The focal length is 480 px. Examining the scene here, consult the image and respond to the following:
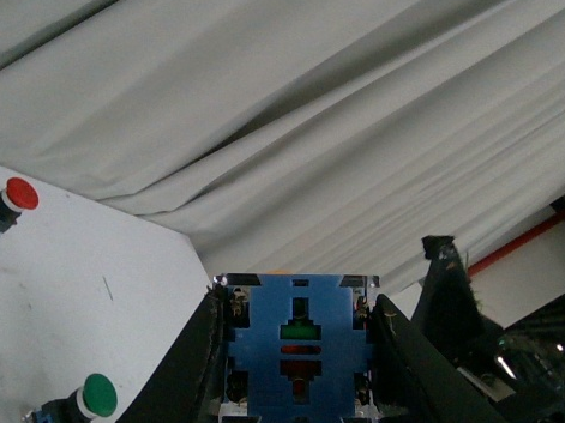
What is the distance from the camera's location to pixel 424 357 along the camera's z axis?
0.081 m

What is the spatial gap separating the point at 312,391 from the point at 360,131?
84.3 centimetres

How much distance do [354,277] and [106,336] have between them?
553 millimetres

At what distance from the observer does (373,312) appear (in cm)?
9.4

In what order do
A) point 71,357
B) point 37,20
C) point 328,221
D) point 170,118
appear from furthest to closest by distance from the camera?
point 328,221 > point 170,118 > point 71,357 > point 37,20

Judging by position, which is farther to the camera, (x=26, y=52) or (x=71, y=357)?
(x=71, y=357)

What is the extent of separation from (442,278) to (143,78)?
0.414 meters

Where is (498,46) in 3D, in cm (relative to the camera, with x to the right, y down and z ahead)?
(34.2, -26.3, 77.1)

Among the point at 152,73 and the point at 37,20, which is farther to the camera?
the point at 152,73

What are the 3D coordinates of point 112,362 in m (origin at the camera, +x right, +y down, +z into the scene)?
(-0.202, 0.179, 0.560)

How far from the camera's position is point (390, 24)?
0.668 meters

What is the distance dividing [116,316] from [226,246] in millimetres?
412

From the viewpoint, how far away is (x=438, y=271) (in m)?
0.276

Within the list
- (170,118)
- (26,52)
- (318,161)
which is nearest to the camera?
(26,52)

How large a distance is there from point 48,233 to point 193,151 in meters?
0.236

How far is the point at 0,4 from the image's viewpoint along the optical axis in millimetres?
372

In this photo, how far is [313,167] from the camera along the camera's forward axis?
3.002ft

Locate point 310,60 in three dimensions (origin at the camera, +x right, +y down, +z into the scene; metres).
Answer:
(0.037, -0.204, 0.643)

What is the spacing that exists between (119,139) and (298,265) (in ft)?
2.158

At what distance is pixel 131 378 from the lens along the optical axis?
57.9 centimetres

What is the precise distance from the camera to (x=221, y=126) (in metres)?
0.681

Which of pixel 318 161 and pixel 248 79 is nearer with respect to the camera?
pixel 248 79

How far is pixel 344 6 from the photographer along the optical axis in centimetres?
58.6
